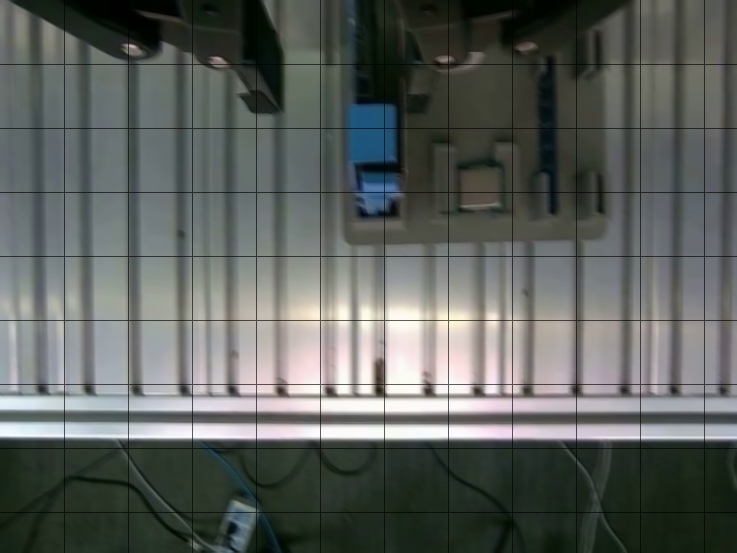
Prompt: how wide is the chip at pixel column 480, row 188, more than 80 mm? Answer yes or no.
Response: no

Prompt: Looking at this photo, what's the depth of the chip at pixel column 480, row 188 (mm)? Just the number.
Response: 348

